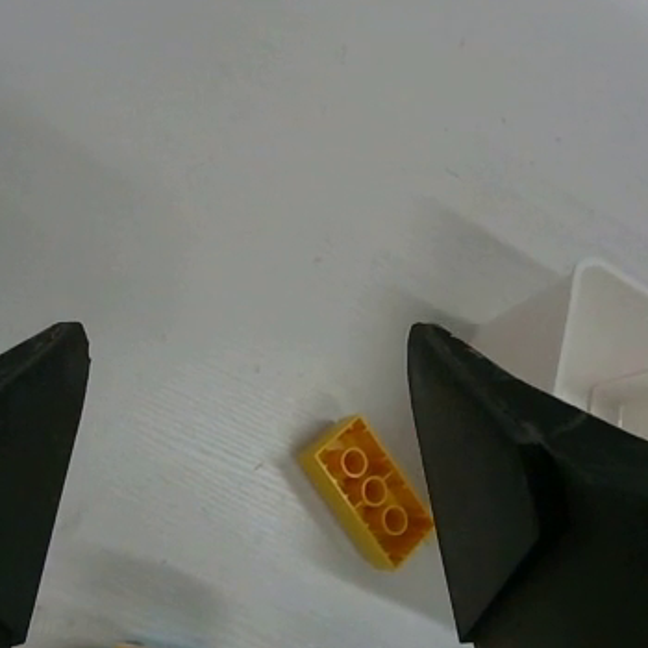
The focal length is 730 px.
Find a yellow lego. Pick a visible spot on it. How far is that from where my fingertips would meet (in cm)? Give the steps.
Where the fingertips would meet: pixel (257, 339), depth ≈ 14.9 cm
Yellow lego: pixel (361, 482), depth ≈ 33.0 cm
Ahead = object depth - fingertip depth = 33.0 - 14.9 = 18.1 cm
Right of the fingertips ≈ 4.1 cm
Down from the fingertips ≈ 8.5 cm
Distance = sqrt(ahead^2 + right^2 + down^2) = sqrt(18.1^2 + 4.1^2 + 8.5^2) = 20.4 cm
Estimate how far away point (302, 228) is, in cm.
38.4
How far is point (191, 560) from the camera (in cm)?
30.9
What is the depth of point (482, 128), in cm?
46.0
